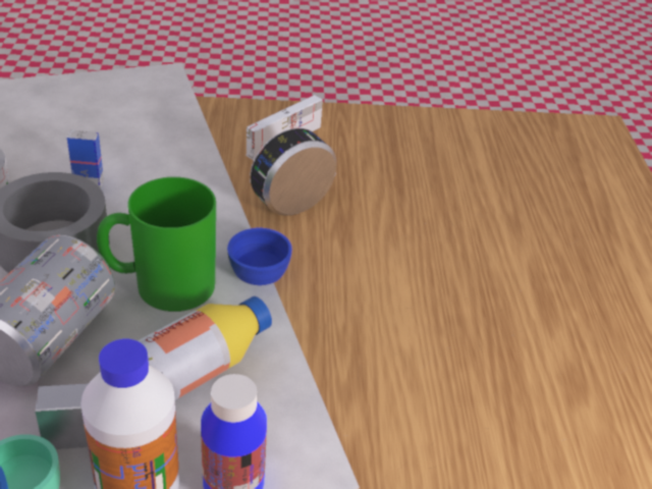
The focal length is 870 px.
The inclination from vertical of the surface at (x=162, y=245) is 1 degree.
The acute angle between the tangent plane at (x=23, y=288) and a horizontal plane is 4 degrees.
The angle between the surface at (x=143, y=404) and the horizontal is 57 degrees.
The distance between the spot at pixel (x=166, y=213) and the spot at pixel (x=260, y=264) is 0.101m.
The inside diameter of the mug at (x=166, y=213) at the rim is 0.069m.
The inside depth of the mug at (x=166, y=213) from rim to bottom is 0.088m.
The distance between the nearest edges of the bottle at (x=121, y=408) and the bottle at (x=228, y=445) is 0.017m.
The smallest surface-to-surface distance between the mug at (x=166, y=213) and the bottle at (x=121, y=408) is 0.143m.
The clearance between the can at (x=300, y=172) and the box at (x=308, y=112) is 0.071m.
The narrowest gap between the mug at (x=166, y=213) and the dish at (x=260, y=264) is 0.014m.
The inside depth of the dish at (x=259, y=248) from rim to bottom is 0.022m.
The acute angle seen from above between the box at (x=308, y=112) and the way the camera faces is 40 degrees.
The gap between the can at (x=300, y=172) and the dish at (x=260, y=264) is 0.035m.
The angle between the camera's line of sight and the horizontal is 40 degrees.
